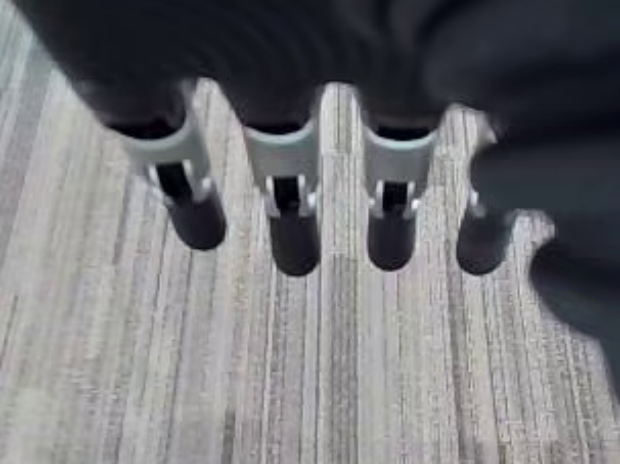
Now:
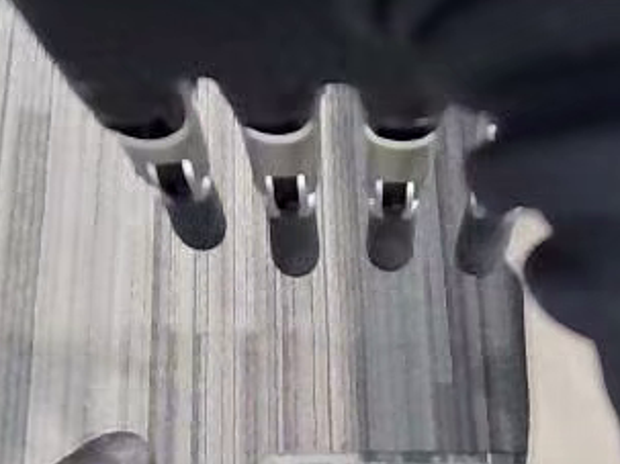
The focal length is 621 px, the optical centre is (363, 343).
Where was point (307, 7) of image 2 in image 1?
on the gripper
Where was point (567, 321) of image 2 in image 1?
on the gripper
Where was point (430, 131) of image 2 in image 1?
on the gripper
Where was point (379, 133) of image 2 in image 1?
on the gripper
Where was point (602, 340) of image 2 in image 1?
on the gripper
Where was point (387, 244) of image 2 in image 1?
on the gripper
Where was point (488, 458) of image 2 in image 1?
out of view
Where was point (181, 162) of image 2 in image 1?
on the gripper
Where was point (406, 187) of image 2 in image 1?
on the gripper
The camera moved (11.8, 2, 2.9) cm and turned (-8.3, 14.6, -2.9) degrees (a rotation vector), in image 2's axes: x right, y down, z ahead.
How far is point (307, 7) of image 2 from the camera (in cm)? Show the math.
In image 1: it moves with the camera, so can't triangulate
Estimated depth: about 6.9 cm
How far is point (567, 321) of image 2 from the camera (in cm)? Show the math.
In image 1: it moves with the camera, so can't triangulate
Estimated depth: about 6.3 cm
